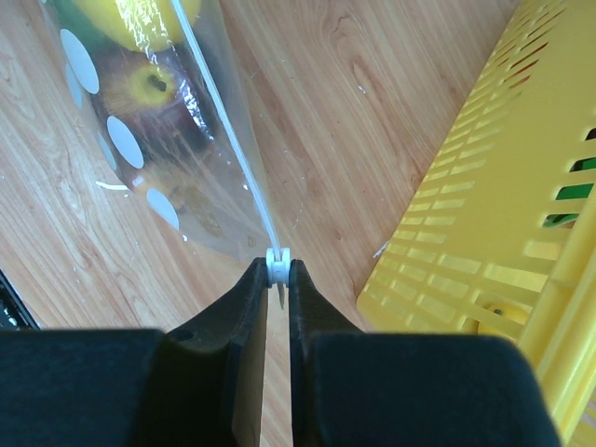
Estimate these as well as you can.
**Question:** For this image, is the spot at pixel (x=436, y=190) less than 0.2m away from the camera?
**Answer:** nope

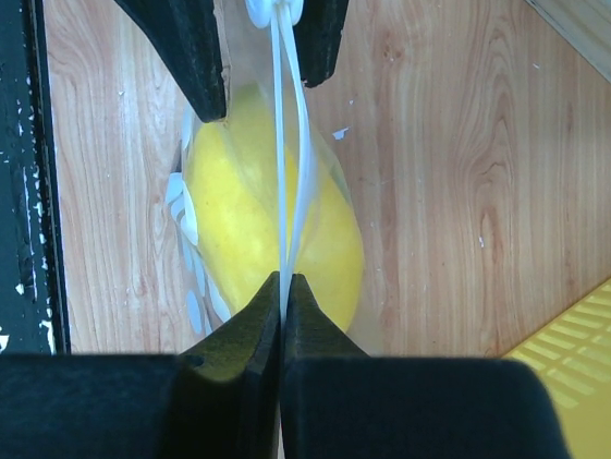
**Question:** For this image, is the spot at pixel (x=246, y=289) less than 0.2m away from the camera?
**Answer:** yep

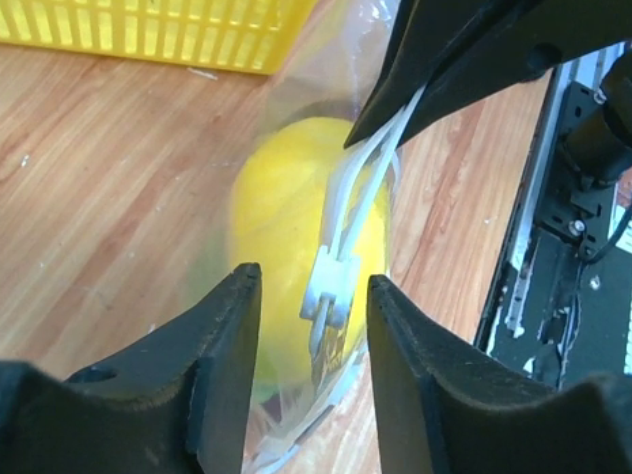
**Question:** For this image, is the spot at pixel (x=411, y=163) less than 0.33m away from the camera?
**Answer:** nope

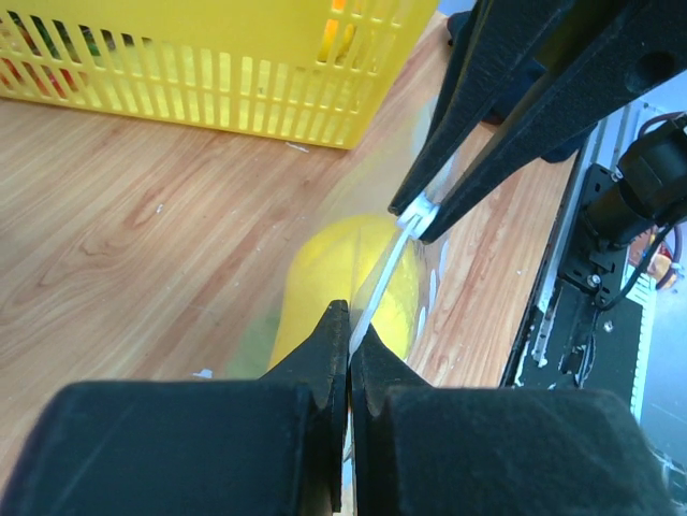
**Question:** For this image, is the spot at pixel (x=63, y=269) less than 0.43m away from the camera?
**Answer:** yep

